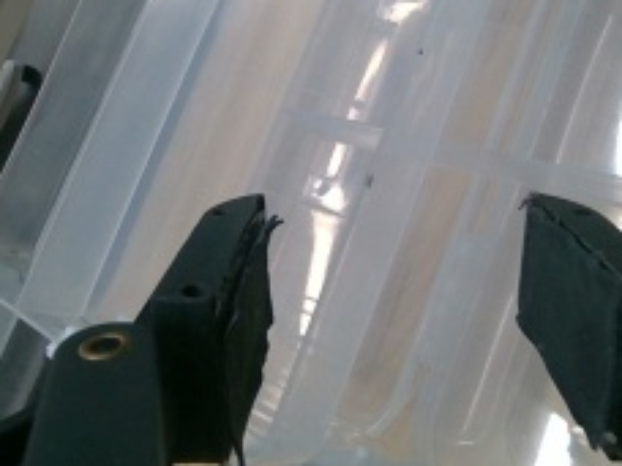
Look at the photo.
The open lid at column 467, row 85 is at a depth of 0.349 metres.
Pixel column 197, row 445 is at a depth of 0.078 metres.
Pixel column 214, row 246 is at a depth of 0.087 metres.
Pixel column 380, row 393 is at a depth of 0.332 metres.
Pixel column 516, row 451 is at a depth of 0.286 metres.
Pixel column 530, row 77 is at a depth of 0.328 metres.
